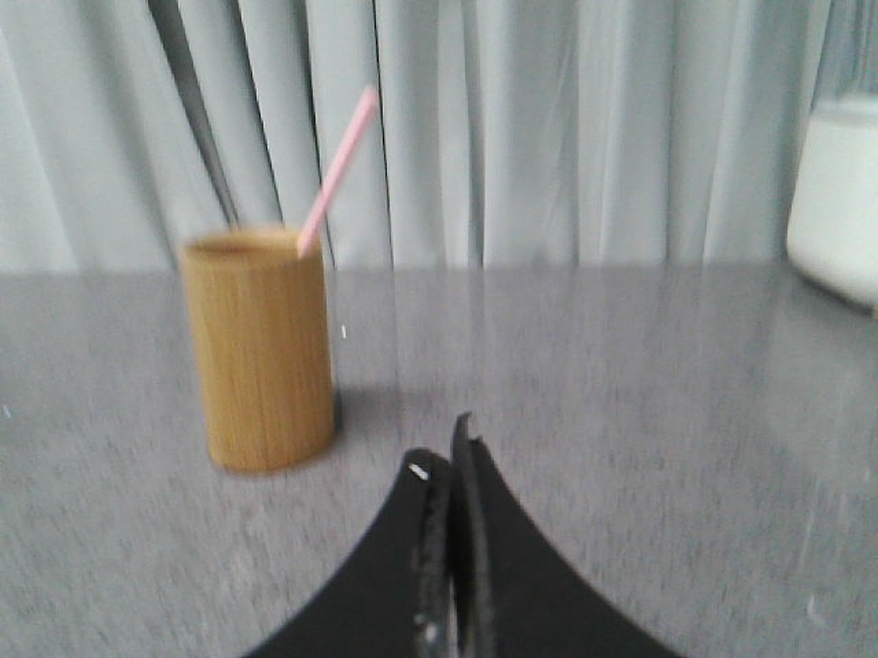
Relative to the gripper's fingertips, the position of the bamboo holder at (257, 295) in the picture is higher.
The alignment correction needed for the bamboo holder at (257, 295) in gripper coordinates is 10.2 cm to the left and 5.0 cm down.
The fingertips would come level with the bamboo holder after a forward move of 25.3 cm.
